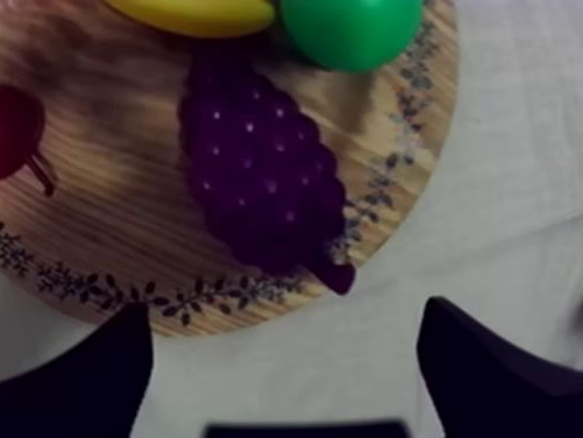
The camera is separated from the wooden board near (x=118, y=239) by 0.242 metres.
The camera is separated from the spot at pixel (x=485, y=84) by 0.251 metres.
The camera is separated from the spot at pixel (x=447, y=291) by 0.286 metres.
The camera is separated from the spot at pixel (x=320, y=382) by 0.292 metres.
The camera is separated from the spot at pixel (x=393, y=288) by 0.279 metres.
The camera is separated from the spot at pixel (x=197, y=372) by 0.278 metres.
